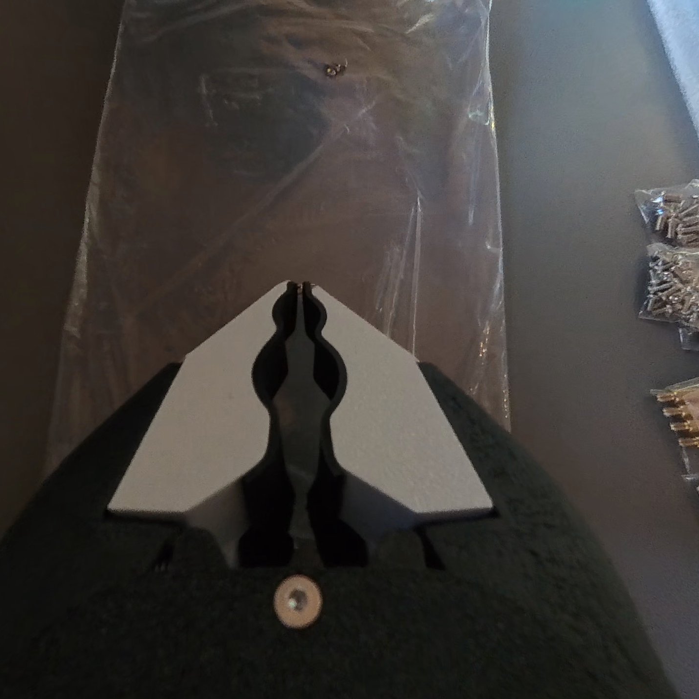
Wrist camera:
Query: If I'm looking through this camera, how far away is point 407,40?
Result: 19.3 cm
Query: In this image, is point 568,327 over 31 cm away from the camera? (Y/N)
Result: N
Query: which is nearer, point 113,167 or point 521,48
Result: Point 113,167
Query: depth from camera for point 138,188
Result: 14.9 cm
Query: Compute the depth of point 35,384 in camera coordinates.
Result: 12.9 cm
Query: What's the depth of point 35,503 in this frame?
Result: 6.1 cm
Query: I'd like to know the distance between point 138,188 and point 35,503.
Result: 13.2 cm
